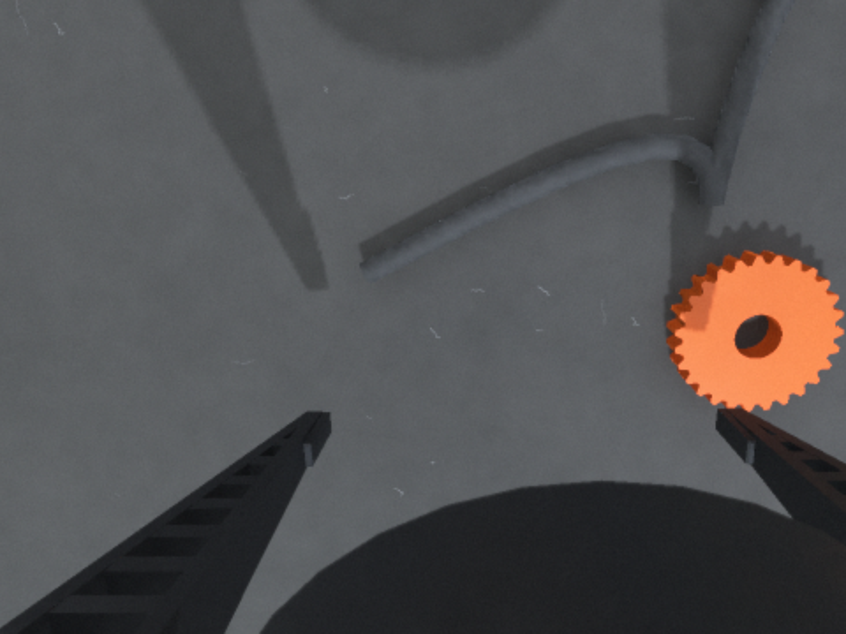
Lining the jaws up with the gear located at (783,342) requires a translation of 7.5 centimeters right and 1.5 centimeters up.
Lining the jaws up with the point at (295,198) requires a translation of 6.4 centimeters left and 5.4 centimeters up.
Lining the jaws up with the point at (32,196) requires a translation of 14.0 centimeters left and 5.5 centimeters up.
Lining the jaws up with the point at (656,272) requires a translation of 4.0 centimeters right and 3.3 centimeters up.
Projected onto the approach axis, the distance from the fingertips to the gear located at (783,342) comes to 1.9 centimeters.
